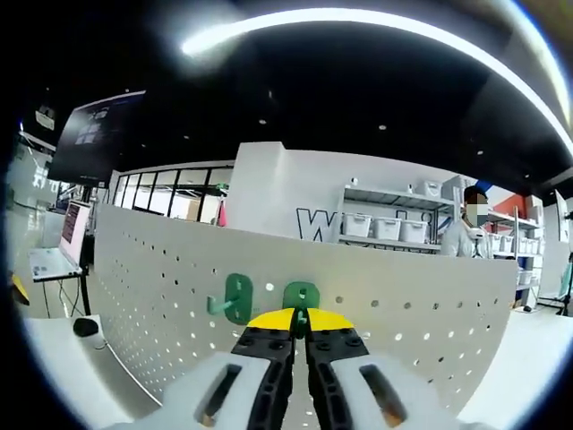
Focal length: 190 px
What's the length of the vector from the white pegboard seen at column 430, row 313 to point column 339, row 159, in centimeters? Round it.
290 centimeters or so.
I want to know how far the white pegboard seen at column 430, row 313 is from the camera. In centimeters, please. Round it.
It's 10 centimeters away.
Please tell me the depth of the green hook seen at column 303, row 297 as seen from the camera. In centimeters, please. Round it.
12 centimeters or so.
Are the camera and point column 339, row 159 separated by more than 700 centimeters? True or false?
false
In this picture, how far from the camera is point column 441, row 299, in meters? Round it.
It's about 0.10 meters away.
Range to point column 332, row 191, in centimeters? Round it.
The camera is 269 centimeters from point column 332, row 191.
